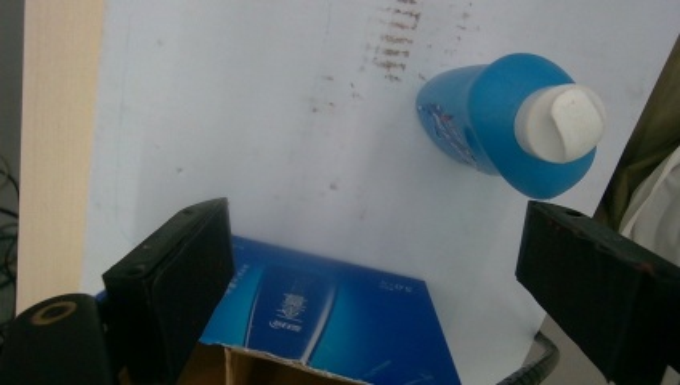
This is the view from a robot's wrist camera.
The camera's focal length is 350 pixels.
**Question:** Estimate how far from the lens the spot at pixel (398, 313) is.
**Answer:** 0.291 m

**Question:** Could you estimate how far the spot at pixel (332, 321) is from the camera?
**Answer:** 0.260 m

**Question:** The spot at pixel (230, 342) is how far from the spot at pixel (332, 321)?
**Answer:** 0.076 m

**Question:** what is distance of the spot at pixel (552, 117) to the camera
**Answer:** 0.138 m

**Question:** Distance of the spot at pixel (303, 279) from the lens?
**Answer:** 0.308 m

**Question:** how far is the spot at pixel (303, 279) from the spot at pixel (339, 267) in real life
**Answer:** 0.049 m

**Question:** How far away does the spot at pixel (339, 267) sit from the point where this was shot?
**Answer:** 0.345 m

